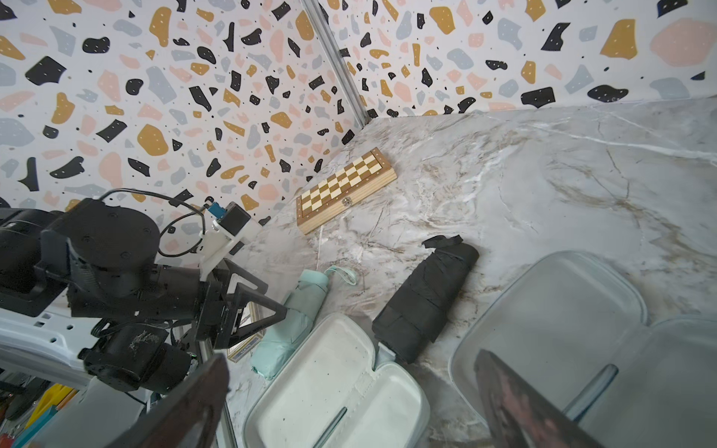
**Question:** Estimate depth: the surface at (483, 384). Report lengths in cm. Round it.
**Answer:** 9

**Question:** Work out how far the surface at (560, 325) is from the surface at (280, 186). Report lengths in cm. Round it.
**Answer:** 73

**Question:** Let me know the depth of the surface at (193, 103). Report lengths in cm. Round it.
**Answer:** 62

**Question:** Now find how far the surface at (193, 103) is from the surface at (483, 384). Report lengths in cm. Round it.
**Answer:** 77

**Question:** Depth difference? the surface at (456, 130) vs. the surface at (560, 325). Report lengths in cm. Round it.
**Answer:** 31

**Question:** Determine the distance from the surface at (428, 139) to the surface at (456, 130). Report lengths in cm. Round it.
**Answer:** 6

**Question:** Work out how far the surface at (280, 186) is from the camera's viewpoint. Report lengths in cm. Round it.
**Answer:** 80

